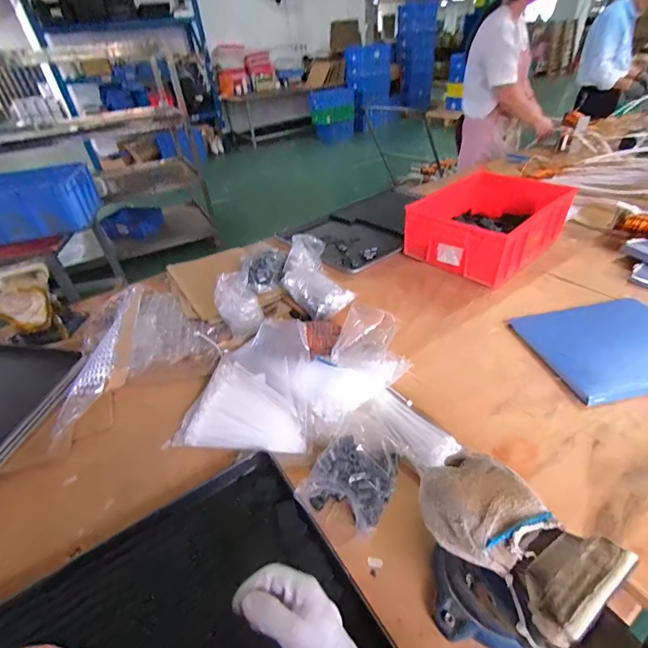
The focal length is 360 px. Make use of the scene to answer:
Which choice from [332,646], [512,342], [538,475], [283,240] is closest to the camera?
[332,646]

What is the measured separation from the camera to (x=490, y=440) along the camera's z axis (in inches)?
22.50

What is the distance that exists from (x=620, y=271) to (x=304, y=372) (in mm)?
857

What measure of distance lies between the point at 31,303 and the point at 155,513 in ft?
1.941

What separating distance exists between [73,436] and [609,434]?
90.0cm

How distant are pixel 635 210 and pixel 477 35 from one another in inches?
45.34

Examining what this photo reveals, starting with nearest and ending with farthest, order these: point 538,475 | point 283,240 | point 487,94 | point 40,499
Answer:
point 538,475, point 40,499, point 283,240, point 487,94

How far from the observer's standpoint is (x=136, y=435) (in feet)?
2.150

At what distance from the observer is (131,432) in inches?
26.00

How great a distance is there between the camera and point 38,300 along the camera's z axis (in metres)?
0.808

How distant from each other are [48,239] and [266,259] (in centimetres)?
113.6

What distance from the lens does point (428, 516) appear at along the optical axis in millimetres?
403

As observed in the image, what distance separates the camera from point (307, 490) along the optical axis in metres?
0.513

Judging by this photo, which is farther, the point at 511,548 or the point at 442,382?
the point at 442,382

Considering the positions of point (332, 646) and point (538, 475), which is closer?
point (332, 646)

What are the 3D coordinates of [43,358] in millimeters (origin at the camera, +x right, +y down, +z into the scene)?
(-654, 81, 841)

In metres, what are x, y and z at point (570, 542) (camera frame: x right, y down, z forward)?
(0.236, 0.209, 0.345)

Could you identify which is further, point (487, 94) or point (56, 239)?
point (487, 94)

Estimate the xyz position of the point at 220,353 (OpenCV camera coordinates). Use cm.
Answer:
(-22.1, 6.4, 77.3)

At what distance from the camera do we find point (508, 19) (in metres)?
1.552

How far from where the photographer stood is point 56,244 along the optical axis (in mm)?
1509

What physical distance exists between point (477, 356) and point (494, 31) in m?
1.607

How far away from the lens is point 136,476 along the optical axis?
604mm
